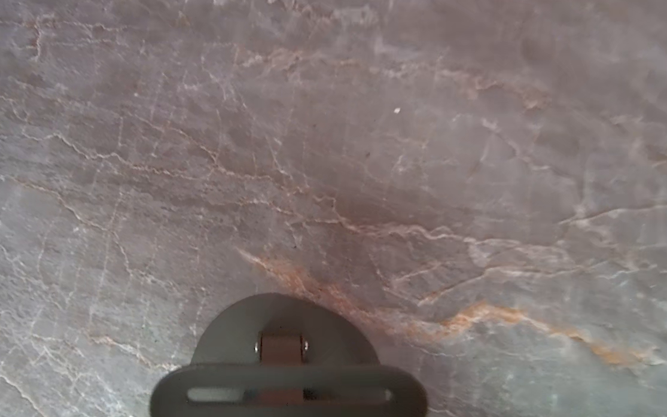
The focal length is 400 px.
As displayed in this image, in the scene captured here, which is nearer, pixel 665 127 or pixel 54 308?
pixel 54 308

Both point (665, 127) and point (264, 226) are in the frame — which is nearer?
point (264, 226)

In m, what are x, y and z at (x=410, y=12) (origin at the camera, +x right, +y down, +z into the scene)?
(0.034, -0.083, 0.207)

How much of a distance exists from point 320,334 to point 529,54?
0.15m

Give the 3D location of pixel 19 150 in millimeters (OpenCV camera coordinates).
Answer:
(-141, -25, 169)

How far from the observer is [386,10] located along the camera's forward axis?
206 millimetres

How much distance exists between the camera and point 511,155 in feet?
0.65

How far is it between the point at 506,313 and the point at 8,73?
244mm

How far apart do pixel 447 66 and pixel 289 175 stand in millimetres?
87

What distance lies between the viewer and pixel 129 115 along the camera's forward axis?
0.18m

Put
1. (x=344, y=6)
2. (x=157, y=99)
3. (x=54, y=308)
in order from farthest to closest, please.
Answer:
(x=344, y=6)
(x=157, y=99)
(x=54, y=308)

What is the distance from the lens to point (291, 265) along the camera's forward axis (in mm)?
173

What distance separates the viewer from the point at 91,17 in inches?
7.39

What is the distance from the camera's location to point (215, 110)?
185 millimetres

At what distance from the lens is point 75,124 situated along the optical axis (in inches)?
6.89

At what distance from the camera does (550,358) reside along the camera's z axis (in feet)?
0.58

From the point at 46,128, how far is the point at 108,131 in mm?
28

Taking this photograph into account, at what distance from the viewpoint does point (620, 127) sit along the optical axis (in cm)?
20.6

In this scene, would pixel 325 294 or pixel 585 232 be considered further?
pixel 585 232

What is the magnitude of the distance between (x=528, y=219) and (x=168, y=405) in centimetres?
16.8

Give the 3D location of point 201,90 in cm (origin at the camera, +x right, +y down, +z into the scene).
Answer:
(-6.1, -5.0, 18.6)

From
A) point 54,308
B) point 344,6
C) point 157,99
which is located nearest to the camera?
point 54,308

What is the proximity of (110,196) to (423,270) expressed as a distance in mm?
140
